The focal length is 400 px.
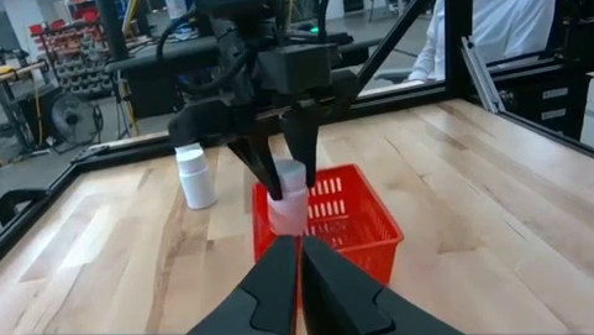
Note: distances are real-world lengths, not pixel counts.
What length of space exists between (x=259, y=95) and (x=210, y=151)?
38.5 cm

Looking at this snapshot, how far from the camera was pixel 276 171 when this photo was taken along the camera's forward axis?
0.372 meters

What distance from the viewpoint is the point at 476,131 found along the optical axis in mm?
607

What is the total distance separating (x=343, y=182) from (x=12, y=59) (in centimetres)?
406.7

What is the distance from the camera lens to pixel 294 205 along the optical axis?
1.244 ft

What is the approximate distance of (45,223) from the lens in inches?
21.43

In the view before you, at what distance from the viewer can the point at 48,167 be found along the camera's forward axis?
2.902 metres

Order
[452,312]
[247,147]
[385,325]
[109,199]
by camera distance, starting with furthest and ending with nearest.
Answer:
[109,199]
[247,147]
[452,312]
[385,325]

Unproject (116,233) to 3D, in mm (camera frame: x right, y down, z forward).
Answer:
(-231, 84, 490)

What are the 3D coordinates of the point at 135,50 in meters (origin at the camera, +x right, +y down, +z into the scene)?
(-0.447, -0.323, 1.075)

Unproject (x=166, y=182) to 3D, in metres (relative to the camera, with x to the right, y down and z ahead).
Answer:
(-0.207, 0.023, 0.613)

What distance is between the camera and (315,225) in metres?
0.415

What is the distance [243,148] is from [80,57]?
3.605 m

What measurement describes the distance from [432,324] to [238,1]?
280 millimetres

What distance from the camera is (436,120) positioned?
0.666 m

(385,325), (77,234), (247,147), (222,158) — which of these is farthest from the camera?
(222,158)

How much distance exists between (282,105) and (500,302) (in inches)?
9.16

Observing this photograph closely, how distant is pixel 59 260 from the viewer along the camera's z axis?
44.8 centimetres

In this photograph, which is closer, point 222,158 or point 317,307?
point 317,307

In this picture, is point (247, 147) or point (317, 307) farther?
point (247, 147)

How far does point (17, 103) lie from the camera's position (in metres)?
3.086

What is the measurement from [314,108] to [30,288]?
14.06 inches

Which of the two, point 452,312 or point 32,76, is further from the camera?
point 32,76
